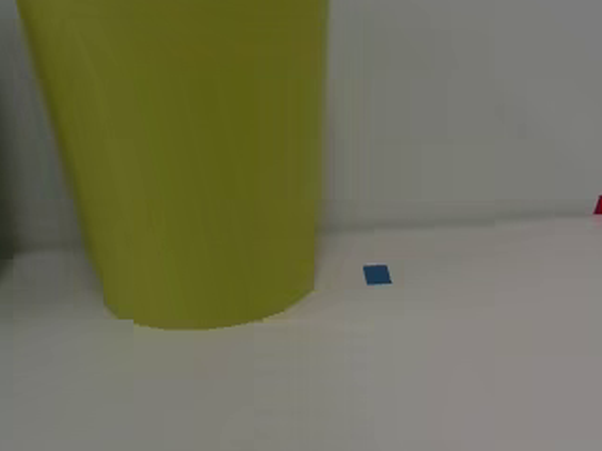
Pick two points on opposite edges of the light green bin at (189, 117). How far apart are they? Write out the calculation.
Physical span ≈ 16.4 cm
Edges: (58, 141), (319, 126)
Apparent span = √((319 − 58)² + (141 − 126)²) = 261 px
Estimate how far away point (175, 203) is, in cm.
44.4
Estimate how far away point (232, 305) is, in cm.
48.4
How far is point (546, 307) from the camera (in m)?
0.504
